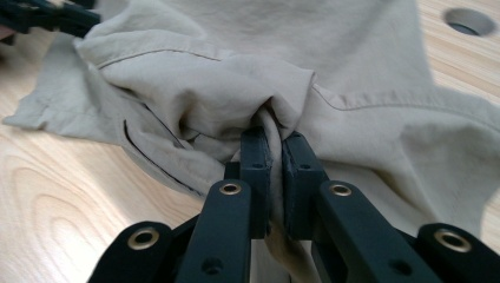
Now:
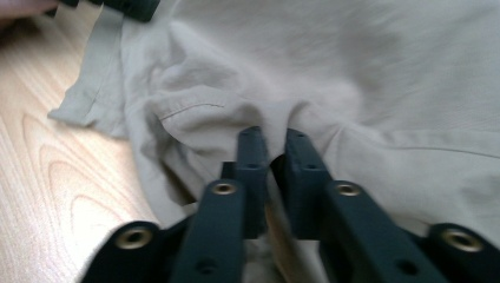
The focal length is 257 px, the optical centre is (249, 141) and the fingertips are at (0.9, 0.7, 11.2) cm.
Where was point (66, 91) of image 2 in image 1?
[21, 100]
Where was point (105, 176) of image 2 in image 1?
[66, 175]
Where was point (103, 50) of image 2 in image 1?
[57, 64]
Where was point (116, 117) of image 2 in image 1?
[65, 117]
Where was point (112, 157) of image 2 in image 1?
[71, 158]
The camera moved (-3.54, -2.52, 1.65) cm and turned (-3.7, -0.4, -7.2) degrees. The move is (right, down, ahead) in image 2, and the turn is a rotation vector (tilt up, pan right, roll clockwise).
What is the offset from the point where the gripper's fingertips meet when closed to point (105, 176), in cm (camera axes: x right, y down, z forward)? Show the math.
Same point in image 1: (66, 175)
Lens distortion: small
With the camera's turn undone = (66, 175) rotated by (3.7, 0.4, 7.2) degrees = (68, 135)
Shift in y = 135 − 176 = -41 px
Pixels from centre = 135 − 141 = -6 px
Depth = (focal length × move down − pixels from centre × move ahead) / shift = (257 × (-2.52) − (-6) × 1.65) / (-41) = (-647.64 − (-9.9)) / (-41) = -637.74 / (-41) = 15.6 cm
Right of the camera = (x − centre x) × depth / focal length = (105 − 249) × 15.6 / 257 = -8.7 cm
Down from the camera = (y − centre y) × depth / focal length = (176 − 141) × 15.6 / 257 = 2.1 cm
From the fingertips = (right, down, depth) − fingertips = (-8.7, 2.1, 15.6) − (0.9, 0.7, 11.2) = (-9.6, 1.4, 4.4) cm
If I closed now, would that point be between the fingertips? no
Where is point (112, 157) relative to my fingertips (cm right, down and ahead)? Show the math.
Same point in image 1: (71, 158)
Lens distortion: small
With the camera's turn undone = (71, 158) rotated by (3.7, 0.4, 7.2) degrees = (74, 119)
Shift in x = 74 − 112 = -38 px
Pixels from centre = 74 − 249 = -175 px
Depth = (focal length × move right − pixels from centre × move ahead) / shift = (257 × (-3.54) − (-175) × 1.65) / (-38) = (-909.78 − (-288.75)) / (-38) = -621.03 / (-38) = 16.3 cm
Right of the camera = (x − centre x) × depth / focal length = (112 − 249) × 16.3 / 257 = -8.7 cm
Down from the camera = (y − centre y) × depth / focal length = (157 − 141) × 16.3 / 257 = 1.0 cm
From the fingertips = (right, down, depth) − fingertips = (-8.7, 1.0, 16.3) − (0.9, 0.7, 11.2) = (-9.6, 0.3, 5.1) cm
If I closed now, would that point be between the fingertips? no
